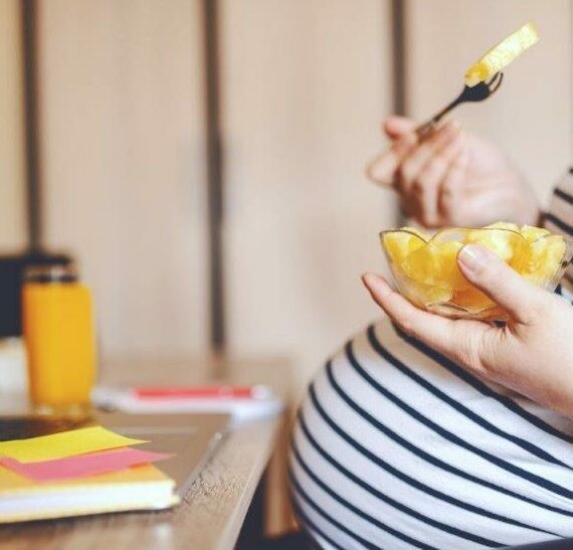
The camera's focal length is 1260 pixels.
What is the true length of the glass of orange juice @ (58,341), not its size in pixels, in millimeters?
118
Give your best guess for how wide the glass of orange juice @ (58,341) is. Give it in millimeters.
54
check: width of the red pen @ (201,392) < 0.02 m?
Yes
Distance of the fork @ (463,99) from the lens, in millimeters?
872
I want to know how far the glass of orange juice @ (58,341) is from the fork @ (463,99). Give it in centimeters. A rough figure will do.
37
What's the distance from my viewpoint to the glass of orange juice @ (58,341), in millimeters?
991
